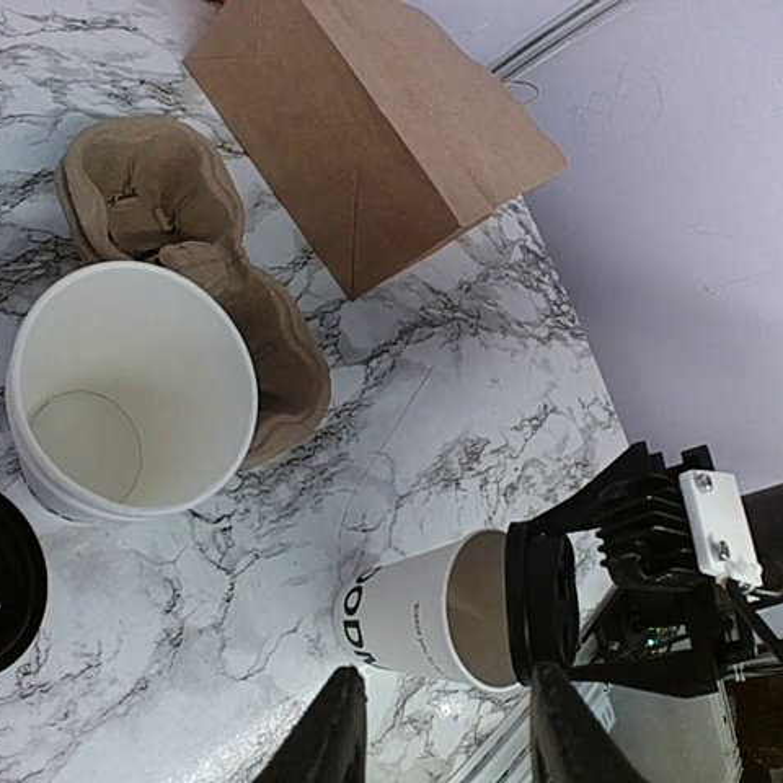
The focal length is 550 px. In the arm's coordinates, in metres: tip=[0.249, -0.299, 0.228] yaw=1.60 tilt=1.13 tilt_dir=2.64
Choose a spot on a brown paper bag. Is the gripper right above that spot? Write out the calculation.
Brown paper bag: at (387, 139)
Going straight down, the gripper lands at: (131, 646)
Error right in the image ~ 0.062 m
Error up in the image ~ 0.315 m
Image right, in the arm's axes = (cos(yaw), sin(yaw)) = (cos(1.60), sin(1.60)) = (-0.029, 1.000)
Image up, in the arm's axes = (-sin(yaw), cos(yaw)) = (-1.000, -0.029)
Move = error right * image right + error up * image up = 0.062 * (-0.029, 1.000) + 0.315 * (-1.000, -0.029) = (-0.317, 0.053) m
New position = tip + move = (0.249, -0.299) + (-0.317, 0.053) = (-0.068, -0.246) m
Length of the move = sqrt((-0.317)**2 + 0.053**2) = 0.321 m
Lined up (within 0.02 m)? 0.321 >= 0.02, so no
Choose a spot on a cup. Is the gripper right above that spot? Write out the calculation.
Cup: at (132, 390)
Going straight down, the gripper lands at: (131, 646)
Error right in the image ~ -0.031 m
Error up in the image ~ 0.117 m
Image right, in the arm's axes = (cos(yaw), sin(yaw)) = (cos(1.60), sin(1.60)) = (-0.029, 1.000)
Image up, in the arm's axes = (-sin(yaw), cos(yaw)) = (-1.000, -0.029)
Move = error right * image right + error up * image up = -0.031 * (-0.029, 1.000) + 0.117 * (-1.000, -0.029) = (-0.116, -0.034) m
New position = tip + move = (0.249, -0.299) + (-0.116, -0.034) = (0.133, -0.333) m
Length of the move = sqrt((-0.116)**2 + (-0.034)**2) = 0.121 m
Lined up (within 0.02 m)? 0.121 >= 0.02, so no
